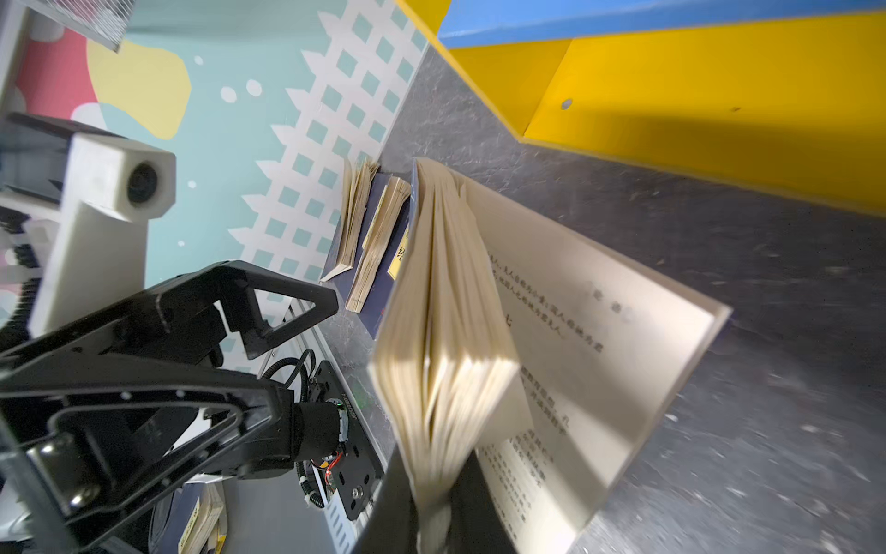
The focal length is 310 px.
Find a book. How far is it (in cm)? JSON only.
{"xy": [610, 331], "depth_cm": 7.4}
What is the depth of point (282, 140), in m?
0.528
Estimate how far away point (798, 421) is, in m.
0.162
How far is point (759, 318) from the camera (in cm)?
18.1
